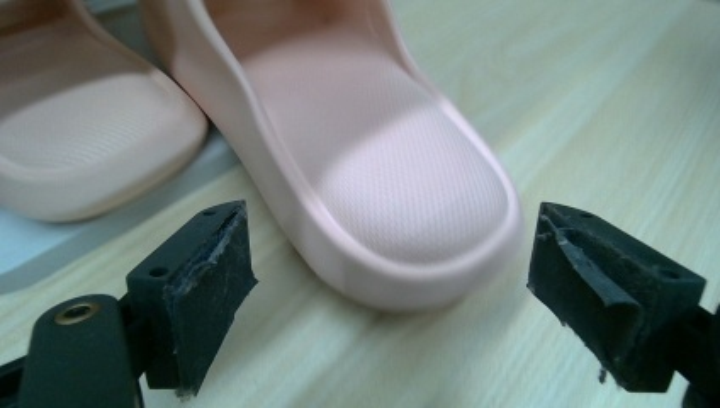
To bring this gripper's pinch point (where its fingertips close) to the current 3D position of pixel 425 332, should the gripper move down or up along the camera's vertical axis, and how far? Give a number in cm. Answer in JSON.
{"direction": "down", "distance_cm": 4.0}

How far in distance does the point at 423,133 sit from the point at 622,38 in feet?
0.77

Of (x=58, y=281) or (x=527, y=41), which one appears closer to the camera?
(x=58, y=281)

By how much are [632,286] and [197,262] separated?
0.08 m

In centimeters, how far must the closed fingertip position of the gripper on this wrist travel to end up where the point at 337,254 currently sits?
2.2

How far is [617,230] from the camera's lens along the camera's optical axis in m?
0.08

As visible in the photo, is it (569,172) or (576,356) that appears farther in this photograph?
(569,172)

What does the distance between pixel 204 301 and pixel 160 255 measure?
1.3 centimetres

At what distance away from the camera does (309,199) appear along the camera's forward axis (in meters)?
0.13

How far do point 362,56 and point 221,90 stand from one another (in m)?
0.07

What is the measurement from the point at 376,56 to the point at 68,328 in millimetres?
168

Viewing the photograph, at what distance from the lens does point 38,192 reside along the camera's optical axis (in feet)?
0.45

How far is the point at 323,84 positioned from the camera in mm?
173

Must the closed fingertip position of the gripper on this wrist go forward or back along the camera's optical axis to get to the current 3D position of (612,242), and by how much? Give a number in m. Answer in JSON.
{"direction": "back", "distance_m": 0.039}

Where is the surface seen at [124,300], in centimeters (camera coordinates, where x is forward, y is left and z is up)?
(6.7, 4.3, -1.8)

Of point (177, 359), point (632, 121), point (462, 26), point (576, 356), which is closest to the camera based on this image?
point (177, 359)

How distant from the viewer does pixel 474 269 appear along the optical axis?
0.12m

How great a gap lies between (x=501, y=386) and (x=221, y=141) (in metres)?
0.16

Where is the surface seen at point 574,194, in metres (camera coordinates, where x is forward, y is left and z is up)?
(0.180, -0.105, 0.005)

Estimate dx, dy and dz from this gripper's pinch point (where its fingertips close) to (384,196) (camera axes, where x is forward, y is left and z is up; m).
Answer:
(0.016, 0.001, 0.010)

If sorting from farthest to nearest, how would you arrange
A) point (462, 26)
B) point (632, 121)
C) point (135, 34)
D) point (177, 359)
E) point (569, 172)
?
point (462, 26)
point (135, 34)
point (632, 121)
point (569, 172)
point (177, 359)

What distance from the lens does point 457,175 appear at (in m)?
0.14

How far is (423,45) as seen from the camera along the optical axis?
26.9cm

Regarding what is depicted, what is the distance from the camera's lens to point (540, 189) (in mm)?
182

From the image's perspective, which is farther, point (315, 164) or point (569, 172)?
point (569, 172)

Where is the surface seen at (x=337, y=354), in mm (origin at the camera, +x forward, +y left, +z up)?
(132, 8, -54)

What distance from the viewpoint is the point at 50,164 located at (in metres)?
0.14
